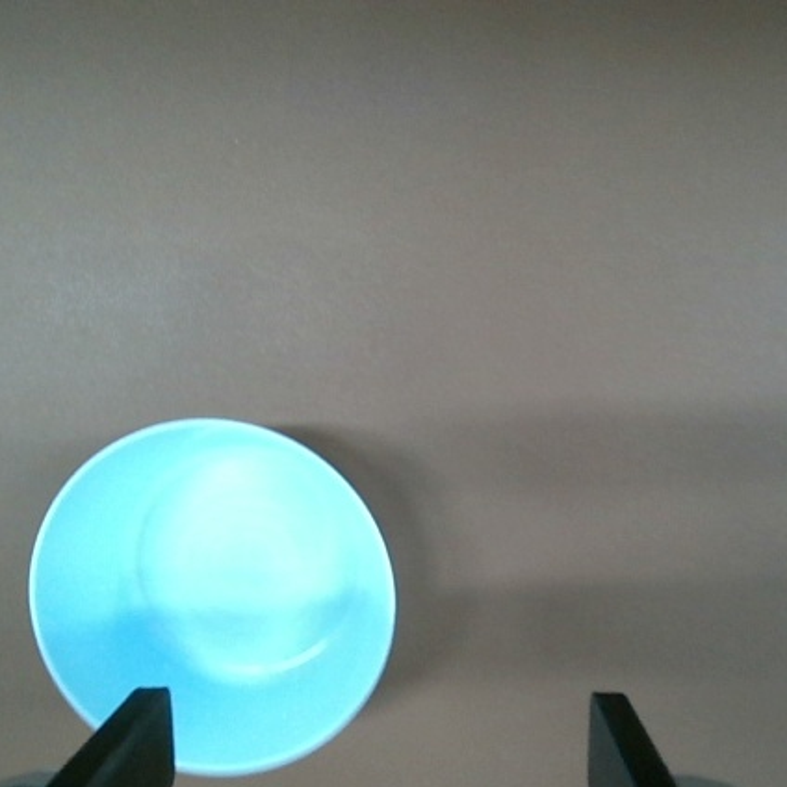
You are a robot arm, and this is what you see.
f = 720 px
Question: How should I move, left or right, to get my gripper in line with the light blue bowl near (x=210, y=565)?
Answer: left

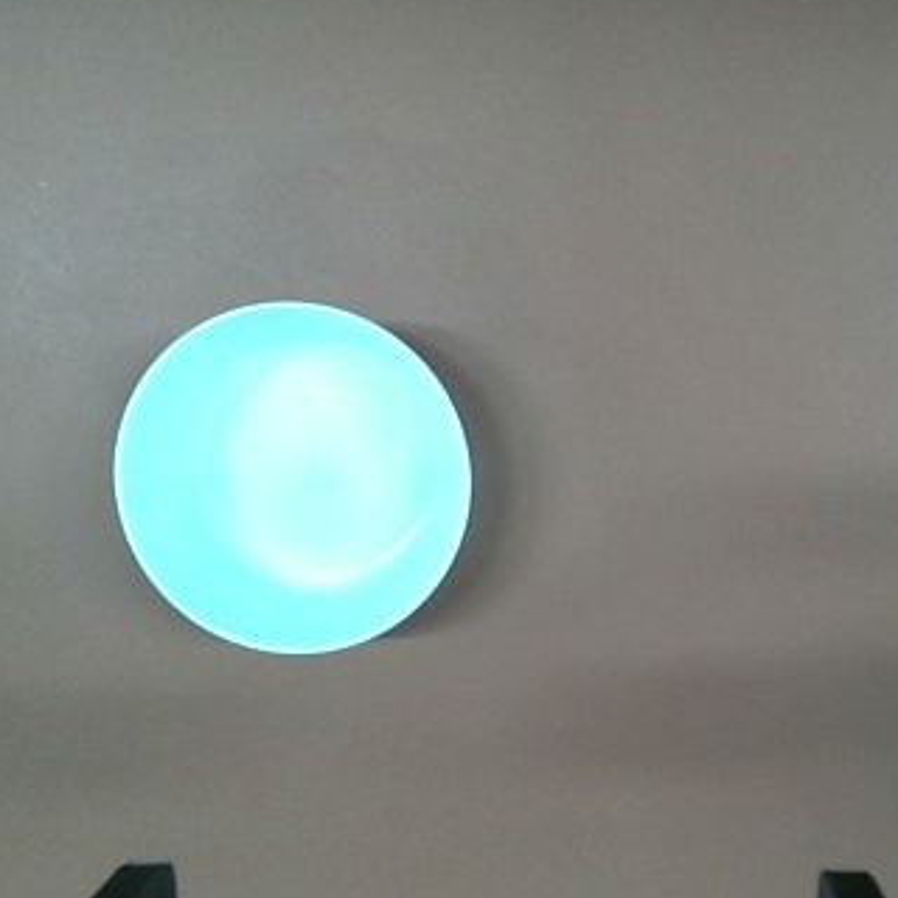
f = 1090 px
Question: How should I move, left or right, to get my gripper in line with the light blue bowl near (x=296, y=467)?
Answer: left

